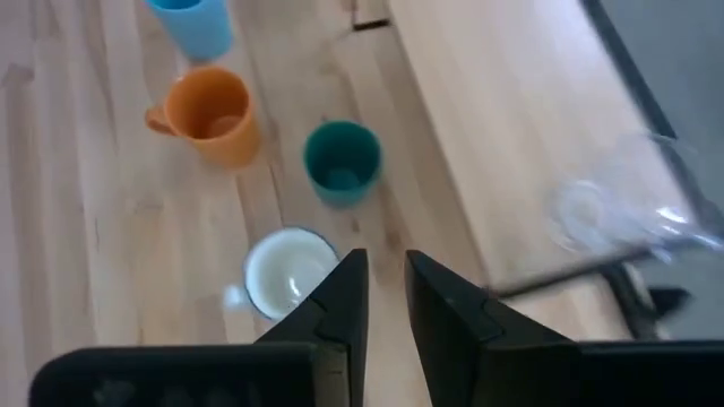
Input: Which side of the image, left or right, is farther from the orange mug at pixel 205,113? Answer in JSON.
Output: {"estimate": "right"}
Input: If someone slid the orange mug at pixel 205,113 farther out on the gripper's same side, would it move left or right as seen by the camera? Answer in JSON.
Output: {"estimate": "left"}
